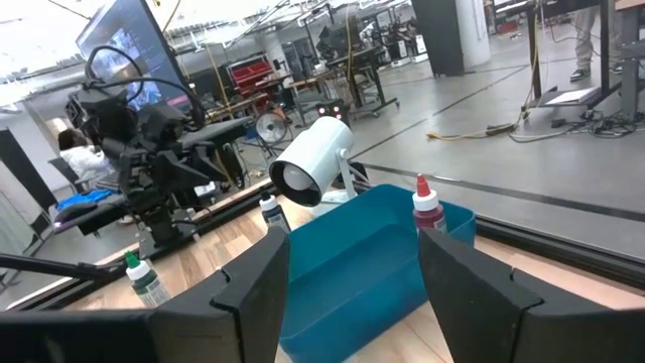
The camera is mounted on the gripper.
Question: Would the red-capped bottle near (x=428, y=210) be in the half of this photo touching the neighbouring image if the neighbour went on the left?
Answer: no

Question: In a list sorted by increasing x-coordinate, would an object exactly at the image centre come before or after the red cap near (x=421, y=185)?
Answer: before

